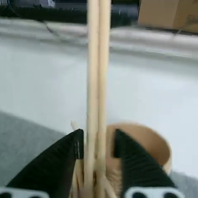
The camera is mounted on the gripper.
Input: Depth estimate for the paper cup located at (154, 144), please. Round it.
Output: 20 centimetres
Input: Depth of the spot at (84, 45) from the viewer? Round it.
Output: 36 centimetres
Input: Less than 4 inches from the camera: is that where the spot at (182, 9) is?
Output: no
